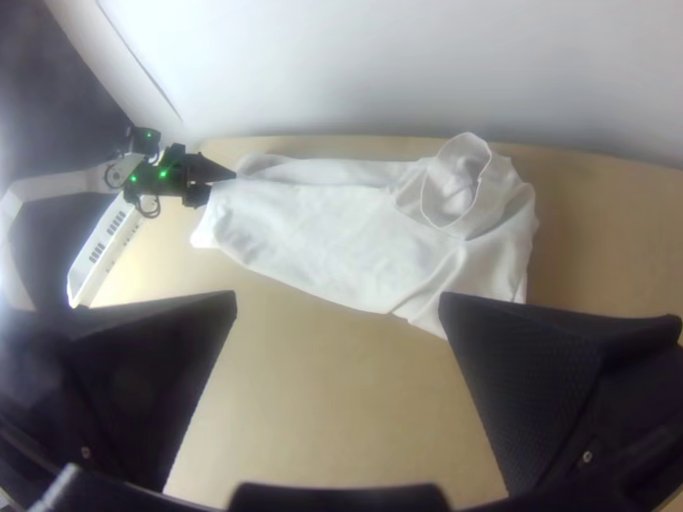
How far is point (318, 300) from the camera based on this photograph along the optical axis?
414 millimetres

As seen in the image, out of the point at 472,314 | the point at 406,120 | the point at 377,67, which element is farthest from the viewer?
the point at 406,120

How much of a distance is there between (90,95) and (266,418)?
168.7cm

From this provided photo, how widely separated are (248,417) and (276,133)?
0.763 metres

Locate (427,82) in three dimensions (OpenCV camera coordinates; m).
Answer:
(0.158, -0.313, 0.517)

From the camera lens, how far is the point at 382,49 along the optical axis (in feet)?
1.626

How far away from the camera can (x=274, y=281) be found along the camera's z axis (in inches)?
18.01

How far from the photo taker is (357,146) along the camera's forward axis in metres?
0.547

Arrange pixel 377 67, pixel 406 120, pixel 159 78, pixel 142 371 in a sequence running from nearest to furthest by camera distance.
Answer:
pixel 142 371, pixel 377 67, pixel 406 120, pixel 159 78

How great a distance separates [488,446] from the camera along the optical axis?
250 millimetres

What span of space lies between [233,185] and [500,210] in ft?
1.521

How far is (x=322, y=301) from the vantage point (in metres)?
0.411

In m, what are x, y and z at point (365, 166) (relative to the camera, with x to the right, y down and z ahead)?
(0.036, -0.132, 0.469)

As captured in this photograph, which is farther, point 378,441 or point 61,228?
point 61,228

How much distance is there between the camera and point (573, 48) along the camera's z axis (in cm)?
31.8

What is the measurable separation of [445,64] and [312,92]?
0.326m

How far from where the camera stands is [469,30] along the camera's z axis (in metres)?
0.388

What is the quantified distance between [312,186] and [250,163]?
0.204 metres

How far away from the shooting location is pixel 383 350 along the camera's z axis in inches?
13.64

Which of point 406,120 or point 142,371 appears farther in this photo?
point 406,120

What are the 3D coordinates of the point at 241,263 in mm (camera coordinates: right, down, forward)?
(-158, 13, 502)

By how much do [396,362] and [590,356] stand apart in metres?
0.305

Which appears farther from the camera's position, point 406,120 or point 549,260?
point 406,120
